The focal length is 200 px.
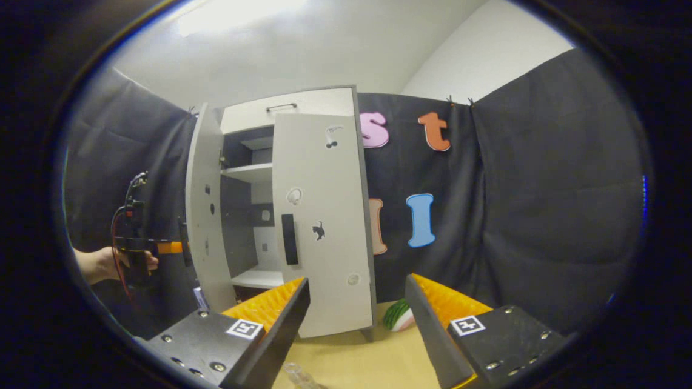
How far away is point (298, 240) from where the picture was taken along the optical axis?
21.12 inches

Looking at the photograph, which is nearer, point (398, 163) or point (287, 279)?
point (287, 279)

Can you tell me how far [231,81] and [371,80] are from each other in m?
1.948

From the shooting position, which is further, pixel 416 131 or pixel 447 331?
pixel 416 131

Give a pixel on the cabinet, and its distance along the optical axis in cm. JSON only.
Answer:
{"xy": [281, 106], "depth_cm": 60.0}

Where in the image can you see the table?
(366, 363)

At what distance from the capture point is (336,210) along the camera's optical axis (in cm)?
55.7

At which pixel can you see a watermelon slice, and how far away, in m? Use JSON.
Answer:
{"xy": [398, 315], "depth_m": 0.656}

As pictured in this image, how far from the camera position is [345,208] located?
56.1 centimetres

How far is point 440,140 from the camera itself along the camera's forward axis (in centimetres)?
99.0

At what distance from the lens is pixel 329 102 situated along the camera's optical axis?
615 mm

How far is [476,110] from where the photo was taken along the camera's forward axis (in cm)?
98.4

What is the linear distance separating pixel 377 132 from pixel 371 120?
0.094 meters

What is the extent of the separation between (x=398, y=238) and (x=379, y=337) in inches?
22.00

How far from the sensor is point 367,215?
0.566 m

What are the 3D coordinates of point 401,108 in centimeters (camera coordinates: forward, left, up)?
(101.3, -32.0, 57.9)

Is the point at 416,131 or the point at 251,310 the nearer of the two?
the point at 251,310

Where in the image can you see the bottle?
(304,383)

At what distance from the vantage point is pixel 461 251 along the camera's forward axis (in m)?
0.933

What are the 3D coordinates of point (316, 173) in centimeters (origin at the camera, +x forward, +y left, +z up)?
(56.1, 8.5, 7.0)

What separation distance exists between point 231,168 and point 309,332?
2.285ft
